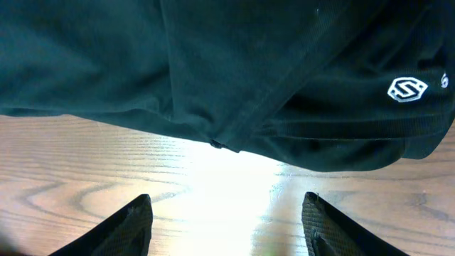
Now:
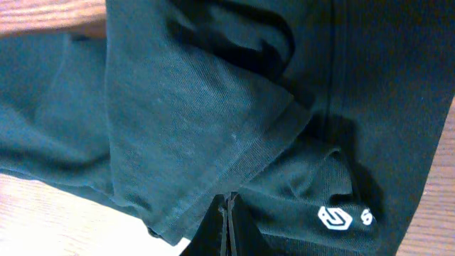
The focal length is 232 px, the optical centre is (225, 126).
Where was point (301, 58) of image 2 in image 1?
out of view
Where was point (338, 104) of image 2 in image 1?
out of view
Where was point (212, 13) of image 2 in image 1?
out of view
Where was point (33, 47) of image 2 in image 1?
out of view
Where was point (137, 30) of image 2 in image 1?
out of view
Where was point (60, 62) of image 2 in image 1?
out of view
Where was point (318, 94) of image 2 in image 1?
out of view
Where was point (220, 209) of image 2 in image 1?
on the gripper
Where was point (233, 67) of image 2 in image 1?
out of view
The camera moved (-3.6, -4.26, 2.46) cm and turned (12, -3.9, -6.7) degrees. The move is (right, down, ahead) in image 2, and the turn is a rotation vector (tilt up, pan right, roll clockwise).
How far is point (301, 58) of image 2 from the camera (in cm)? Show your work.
In image 1: out of view, so can't triangulate
Estimated depth ≈ 13.8 cm
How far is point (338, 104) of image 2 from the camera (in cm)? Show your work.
In image 1: out of view, so can't triangulate
Estimated depth ≈ 13.9 cm
